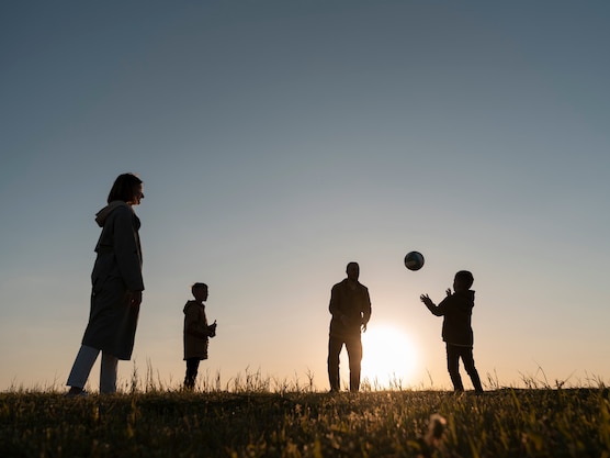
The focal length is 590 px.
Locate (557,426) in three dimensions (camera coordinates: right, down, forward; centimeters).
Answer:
(180, 141, 420)

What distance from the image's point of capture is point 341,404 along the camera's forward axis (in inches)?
273

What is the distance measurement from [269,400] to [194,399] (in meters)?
0.90

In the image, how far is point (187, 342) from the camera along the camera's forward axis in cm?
1145

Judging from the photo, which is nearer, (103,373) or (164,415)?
(164,415)

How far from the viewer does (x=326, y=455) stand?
4.13 meters

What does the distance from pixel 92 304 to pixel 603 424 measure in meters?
6.33

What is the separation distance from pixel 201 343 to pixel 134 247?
13.1 ft

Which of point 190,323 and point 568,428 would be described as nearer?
point 568,428

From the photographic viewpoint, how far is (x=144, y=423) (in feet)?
17.9

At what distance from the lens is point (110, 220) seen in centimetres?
810

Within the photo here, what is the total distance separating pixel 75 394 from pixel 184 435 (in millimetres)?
2888

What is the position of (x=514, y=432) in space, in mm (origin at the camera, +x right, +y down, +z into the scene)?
(1532, 1489, 4324)

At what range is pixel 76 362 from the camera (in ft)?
24.5

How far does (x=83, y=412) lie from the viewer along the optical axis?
5.91 meters

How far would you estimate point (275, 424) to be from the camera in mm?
5631

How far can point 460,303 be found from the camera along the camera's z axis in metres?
11.0

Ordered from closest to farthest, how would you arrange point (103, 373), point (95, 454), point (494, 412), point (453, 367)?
point (95, 454)
point (494, 412)
point (103, 373)
point (453, 367)

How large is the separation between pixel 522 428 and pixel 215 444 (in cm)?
240

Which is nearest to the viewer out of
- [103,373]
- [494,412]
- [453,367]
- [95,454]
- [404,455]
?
[404,455]

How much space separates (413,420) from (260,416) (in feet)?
5.77

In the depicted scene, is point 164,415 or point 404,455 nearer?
point 404,455

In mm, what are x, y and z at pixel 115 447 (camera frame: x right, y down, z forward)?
(-1472, 1701, 4655)
